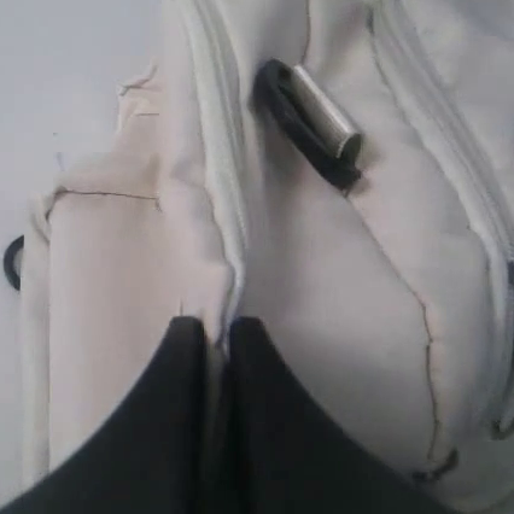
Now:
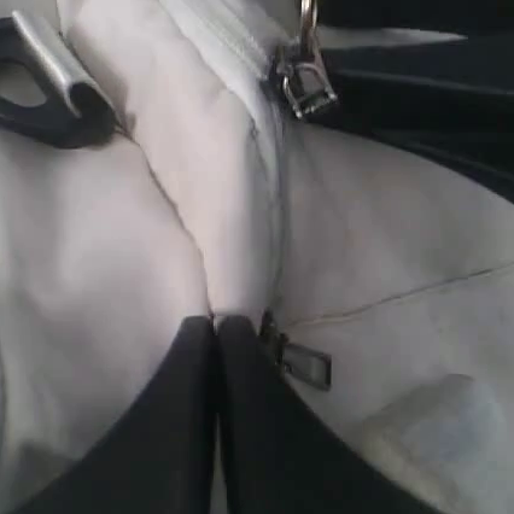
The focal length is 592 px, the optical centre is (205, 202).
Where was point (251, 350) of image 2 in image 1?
on the gripper
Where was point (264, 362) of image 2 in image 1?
on the gripper
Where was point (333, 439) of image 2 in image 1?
on the gripper
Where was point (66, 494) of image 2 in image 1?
on the gripper
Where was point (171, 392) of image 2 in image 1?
on the gripper
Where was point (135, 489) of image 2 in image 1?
on the gripper
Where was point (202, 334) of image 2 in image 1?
on the gripper
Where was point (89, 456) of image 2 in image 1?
on the gripper
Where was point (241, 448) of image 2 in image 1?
on the gripper
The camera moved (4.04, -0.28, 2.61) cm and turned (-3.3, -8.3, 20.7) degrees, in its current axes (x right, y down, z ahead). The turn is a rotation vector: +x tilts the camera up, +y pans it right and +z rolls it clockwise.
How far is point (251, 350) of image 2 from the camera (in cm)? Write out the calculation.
In image 1: it moves with the camera, so can't triangulate
Estimated depth ≈ 9.9 cm
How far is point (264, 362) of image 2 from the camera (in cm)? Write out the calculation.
In image 1: it moves with the camera, so can't triangulate
Estimated depth ≈ 9.6 cm
